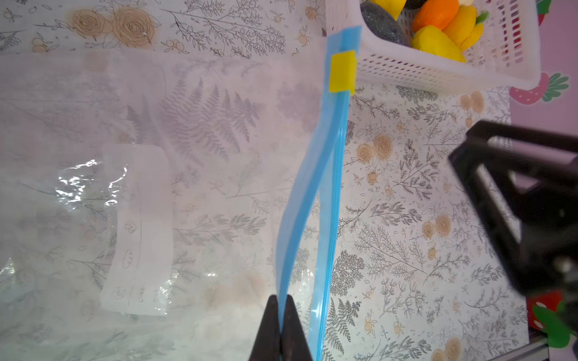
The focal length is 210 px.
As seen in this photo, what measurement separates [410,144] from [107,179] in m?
0.44

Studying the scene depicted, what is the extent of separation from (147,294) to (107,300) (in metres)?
0.04

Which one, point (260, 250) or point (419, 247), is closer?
point (260, 250)

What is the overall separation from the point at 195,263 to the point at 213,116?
16.6cm

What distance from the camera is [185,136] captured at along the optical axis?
9.50 inches

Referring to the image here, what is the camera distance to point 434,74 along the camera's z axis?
31.1 cm

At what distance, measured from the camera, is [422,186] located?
37.5 centimetres

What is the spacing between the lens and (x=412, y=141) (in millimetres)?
376

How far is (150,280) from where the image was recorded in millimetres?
214

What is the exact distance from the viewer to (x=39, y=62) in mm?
199

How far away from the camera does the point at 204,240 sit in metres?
0.24

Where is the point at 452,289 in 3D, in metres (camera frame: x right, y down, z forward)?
(0.296, 0.186, 0.381)

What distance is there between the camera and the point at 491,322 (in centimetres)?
41.2

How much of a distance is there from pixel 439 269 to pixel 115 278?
0.48m

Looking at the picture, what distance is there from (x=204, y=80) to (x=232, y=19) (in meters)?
0.09

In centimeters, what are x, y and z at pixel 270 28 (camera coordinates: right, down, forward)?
(-2.7, -19.8, 29.5)

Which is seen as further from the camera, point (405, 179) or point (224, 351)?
point (405, 179)

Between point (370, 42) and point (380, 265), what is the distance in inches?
11.22

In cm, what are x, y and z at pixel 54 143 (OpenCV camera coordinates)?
(-23.4, -3.5, 19.6)

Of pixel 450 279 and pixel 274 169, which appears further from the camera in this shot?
pixel 450 279

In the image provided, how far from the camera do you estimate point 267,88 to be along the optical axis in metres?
0.28

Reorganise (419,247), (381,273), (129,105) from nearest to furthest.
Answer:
(129,105)
(381,273)
(419,247)

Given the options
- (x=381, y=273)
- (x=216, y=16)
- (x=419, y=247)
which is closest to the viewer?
(x=216, y=16)
